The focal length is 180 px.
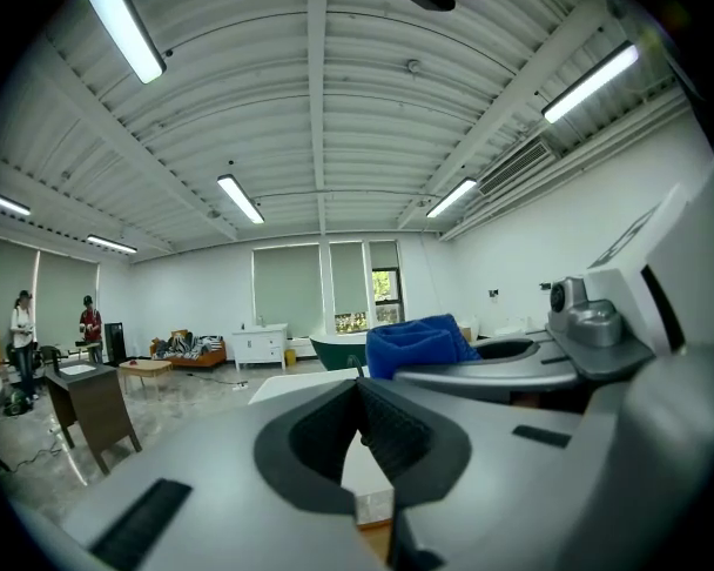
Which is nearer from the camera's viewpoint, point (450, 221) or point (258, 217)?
point (258, 217)

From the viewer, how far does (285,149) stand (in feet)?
5.582

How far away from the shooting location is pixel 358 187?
269.0 cm

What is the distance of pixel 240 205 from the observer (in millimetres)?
2020

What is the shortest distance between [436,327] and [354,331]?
4112 millimetres

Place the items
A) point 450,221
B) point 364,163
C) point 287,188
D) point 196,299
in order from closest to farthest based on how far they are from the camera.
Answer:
point 364,163 → point 287,188 → point 196,299 → point 450,221

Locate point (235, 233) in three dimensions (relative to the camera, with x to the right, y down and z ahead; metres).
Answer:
(-2.567, -1.128, 3.273)

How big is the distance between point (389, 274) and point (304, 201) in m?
2.562

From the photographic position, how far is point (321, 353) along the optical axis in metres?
2.425

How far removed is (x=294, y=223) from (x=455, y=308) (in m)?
4.372

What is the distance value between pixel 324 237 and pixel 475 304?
390.4cm

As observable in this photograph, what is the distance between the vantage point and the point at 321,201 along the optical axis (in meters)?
2.669

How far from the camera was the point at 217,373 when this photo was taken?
264.0 centimetres

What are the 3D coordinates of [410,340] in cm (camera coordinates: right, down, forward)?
(3.6, 3.7, 11.5)

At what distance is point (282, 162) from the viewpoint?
1.887 m

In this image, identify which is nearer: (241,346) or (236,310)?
(241,346)

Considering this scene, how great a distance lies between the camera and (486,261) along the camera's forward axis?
11.128ft

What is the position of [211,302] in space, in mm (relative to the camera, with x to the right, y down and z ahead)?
(-3177, 353, 3248)

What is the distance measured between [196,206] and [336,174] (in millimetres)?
2138

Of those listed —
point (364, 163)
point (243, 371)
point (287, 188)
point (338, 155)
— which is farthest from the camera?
point (243, 371)

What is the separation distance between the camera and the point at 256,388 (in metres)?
2.176

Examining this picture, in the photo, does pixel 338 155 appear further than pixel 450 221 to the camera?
No

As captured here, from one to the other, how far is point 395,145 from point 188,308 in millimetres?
4939
